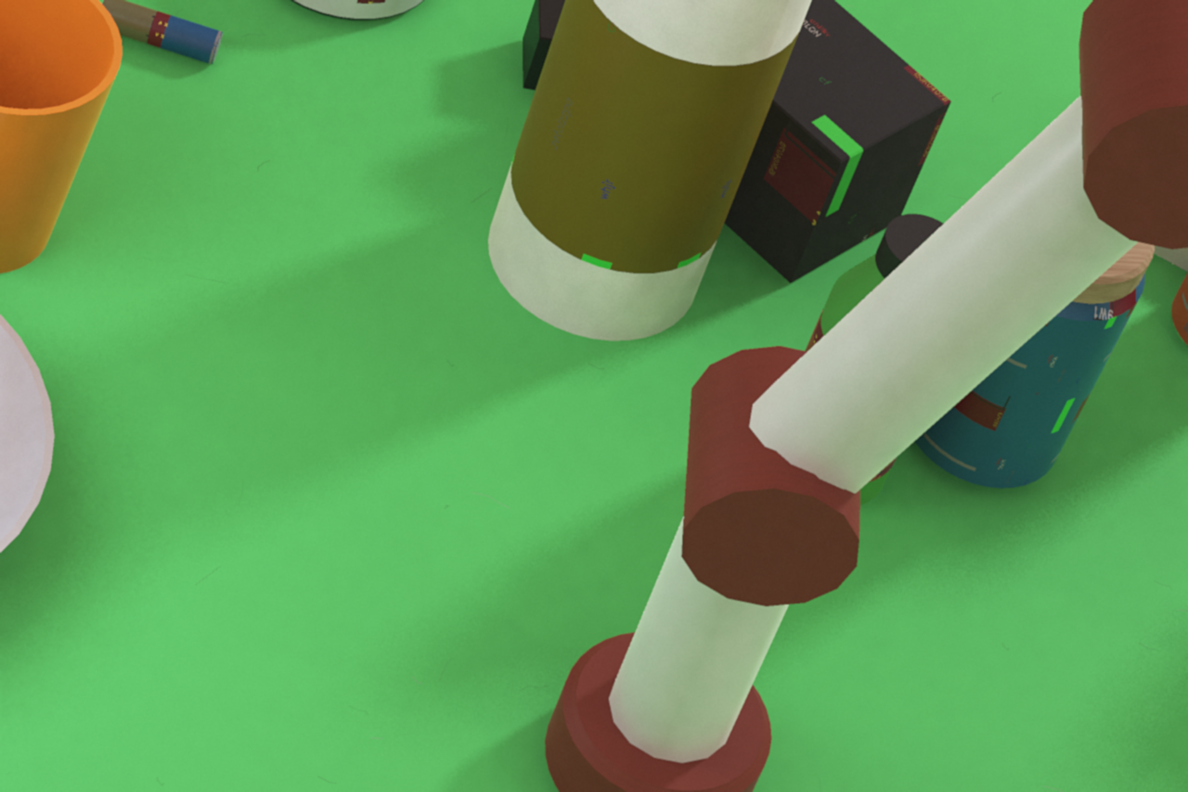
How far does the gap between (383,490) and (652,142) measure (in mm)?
167

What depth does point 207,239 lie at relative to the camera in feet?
5.129

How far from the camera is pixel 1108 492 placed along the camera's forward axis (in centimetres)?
159.5

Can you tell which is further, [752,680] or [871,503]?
[871,503]

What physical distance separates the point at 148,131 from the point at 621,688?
0.344 meters

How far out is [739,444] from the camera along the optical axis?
4.251 feet

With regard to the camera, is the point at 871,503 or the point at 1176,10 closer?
the point at 1176,10

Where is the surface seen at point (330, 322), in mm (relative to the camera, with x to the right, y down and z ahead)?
(-103, -29, 1551)

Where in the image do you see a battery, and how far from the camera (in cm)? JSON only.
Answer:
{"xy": [164, 31], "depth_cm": 161.8}

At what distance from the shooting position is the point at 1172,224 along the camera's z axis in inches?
46.53

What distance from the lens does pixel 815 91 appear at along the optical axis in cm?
160.0

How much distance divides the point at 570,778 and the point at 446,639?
0.267ft

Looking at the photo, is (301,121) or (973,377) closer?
(973,377)

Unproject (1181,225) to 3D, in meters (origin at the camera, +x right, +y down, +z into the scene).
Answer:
(0.175, -0.051, 1.182)

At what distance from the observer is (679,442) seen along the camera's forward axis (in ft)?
5.100

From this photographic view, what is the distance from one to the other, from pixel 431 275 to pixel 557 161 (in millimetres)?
84

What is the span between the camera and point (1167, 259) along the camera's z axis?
1694 millimetres

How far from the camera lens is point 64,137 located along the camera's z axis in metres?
1.465
